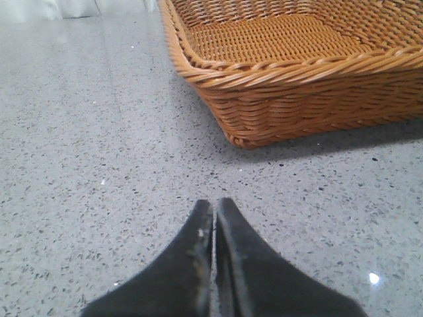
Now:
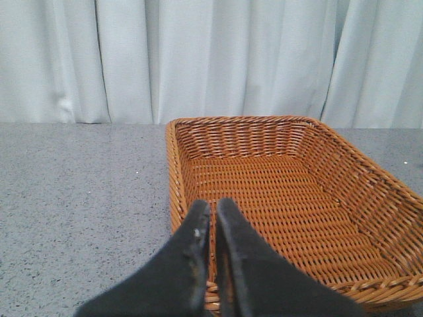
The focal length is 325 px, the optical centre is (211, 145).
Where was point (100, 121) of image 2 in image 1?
[88, 14]
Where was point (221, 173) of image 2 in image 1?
[225, 34]
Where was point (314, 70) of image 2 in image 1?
out of view
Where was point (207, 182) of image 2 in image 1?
[209, 42]
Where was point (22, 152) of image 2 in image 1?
[9, 44]
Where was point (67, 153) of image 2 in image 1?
[56, 40]
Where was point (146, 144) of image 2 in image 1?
[140, 26]
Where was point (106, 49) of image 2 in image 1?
out of view
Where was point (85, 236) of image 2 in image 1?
[82, 96]
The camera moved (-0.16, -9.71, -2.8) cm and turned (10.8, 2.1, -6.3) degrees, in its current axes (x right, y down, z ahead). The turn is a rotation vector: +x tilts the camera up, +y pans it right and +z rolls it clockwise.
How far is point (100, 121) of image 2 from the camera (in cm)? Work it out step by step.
Same point in image 1: (88, 14)
Lens distortion: small
Without the rotation = (88, 14) rotated by (-10.8, -2.1, 6.3) degrees = (93, 67)
Disparity in y = 67 − 121 = -54 px
Pixels from centre = 67 − 145 = -78 px
Depth = (focal length × move down − pixels from centre × move ahead) ÷ disparity = (325 × (-9.71) − (-78) × (-2.8)) ÷ (-54) = (-3155.75 − 218.4) ÷ (-54) = -3374.15 ÷ (-54) = 62.5 cm
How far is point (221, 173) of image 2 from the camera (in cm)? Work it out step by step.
Same point in image 1: (225, 34)
Lens distortion: small
Without the rotation = (225, 34) rotated by (-10.8, -2.1, 6.3) degrees = (221, 100)
Disparity in y = 100 − 173 = -73 px
Pixels from centre = 100 − 145 = -45 px
Depth = (focal length × move down − pixels from centre × move ahead) ÷ disparity = (325 × (-9.71) − (-45) × (-2.8)) ÷ (-73) = (-3155.75 − 126) ÷ (-73) = -3281.75 ÷ (-73) = 45.0 cm
